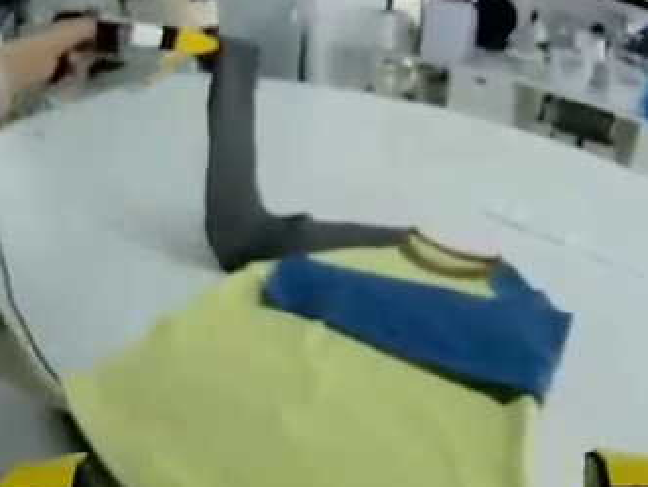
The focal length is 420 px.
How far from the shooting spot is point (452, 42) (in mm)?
2304

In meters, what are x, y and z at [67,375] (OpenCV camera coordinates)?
(-0.239, 0.116, 0.321)

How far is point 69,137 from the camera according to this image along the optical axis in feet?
3.229

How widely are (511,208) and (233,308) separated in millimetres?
466

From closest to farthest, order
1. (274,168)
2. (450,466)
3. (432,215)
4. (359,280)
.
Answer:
(450,466)
(359,280)
(432,215)
(274,168)

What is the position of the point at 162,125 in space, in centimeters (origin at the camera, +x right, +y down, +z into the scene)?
(-41.5, -31.0, 99.6)

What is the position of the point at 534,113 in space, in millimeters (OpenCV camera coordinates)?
(1687, -1087, 2974)

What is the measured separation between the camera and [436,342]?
37.0cm

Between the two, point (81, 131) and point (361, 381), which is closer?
point (361, 381)

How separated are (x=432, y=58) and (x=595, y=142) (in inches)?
57.92

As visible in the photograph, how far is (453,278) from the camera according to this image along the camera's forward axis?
18.15 inches

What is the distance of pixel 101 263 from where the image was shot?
1.568ft

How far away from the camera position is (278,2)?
269.4cm

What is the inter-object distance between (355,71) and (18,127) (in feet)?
8.185

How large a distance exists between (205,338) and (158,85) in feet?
4.894

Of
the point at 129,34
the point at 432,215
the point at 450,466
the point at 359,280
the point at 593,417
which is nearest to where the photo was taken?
the point at 450,466

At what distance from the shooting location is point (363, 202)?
621mm

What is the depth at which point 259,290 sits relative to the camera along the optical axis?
43.3cm

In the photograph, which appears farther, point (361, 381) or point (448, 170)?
point (448, 170)

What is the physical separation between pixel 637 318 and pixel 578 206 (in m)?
0.311

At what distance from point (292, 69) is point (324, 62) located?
234mm

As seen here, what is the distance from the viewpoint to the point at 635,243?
55.6 cm

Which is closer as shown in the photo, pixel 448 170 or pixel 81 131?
pixel 448 170
